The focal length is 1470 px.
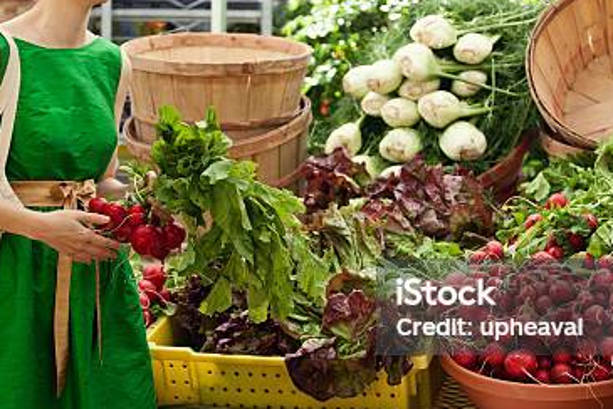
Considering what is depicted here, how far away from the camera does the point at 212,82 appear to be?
4.27 metres

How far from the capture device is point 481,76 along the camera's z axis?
16.0 ft

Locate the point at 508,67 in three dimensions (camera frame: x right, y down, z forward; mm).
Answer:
(671, -456, 4886)

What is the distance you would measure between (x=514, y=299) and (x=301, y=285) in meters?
0.51

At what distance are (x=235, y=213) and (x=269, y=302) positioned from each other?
272 millimetres

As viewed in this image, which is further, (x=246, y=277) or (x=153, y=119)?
(x=153, y=119)

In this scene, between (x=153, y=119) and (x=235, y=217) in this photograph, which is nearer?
(x=235, y=217)

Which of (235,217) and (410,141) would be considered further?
(410,141)

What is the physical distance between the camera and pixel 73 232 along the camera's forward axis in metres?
3.02

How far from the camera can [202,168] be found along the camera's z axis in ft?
10.3

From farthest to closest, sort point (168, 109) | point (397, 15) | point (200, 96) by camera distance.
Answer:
point (397, 15), point (200, 96), point (168, 109)

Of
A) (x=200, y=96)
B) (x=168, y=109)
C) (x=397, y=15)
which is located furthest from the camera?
(x=397, y=15)

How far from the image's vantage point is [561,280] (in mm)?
3315

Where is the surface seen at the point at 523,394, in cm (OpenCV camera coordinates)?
(48, 43, 328)

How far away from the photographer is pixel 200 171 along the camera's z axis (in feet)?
10.3

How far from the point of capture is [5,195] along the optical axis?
3.05m

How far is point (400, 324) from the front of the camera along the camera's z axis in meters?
3.43

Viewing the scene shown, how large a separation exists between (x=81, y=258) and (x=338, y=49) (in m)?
2.80

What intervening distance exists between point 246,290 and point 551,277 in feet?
2.45

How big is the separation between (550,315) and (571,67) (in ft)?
5.84

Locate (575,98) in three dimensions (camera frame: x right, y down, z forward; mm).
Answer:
(899, -357, 4918)

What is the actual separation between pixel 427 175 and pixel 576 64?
0.90 meters

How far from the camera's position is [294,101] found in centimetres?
449
